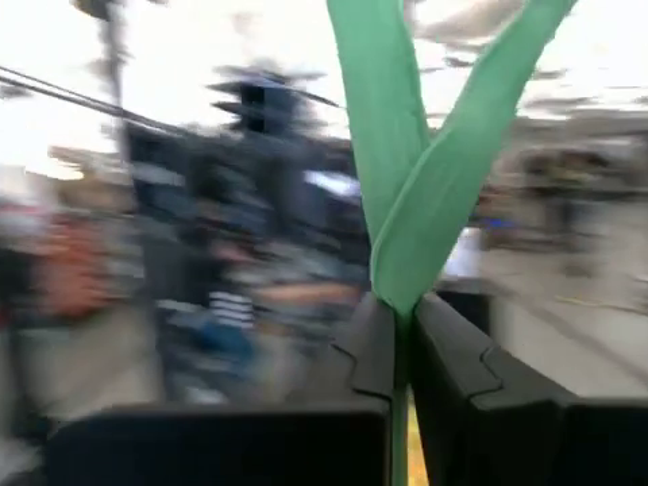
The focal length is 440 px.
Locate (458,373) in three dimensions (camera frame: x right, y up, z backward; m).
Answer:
(0.020, -0.020, -0.065)

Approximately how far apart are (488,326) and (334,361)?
2.739 metres

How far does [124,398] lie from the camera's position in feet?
10.499

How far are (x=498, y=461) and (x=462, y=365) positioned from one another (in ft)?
0.056

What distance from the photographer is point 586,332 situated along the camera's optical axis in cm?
322.5

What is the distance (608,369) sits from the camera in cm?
264.1

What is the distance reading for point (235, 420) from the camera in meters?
0.035

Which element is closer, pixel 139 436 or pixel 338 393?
pixel 139 436

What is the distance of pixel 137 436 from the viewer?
35 mm

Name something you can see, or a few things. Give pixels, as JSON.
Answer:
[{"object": "tulip stem", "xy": [400, 432]}]

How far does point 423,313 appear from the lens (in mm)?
88

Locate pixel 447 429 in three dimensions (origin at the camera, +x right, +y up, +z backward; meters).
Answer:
(0.020, -0.030, -0.069)

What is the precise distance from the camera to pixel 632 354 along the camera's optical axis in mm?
2794

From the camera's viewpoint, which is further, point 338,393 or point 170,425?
point 338,393

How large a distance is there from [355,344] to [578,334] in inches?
147.69

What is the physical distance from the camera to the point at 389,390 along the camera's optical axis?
2.42 inches
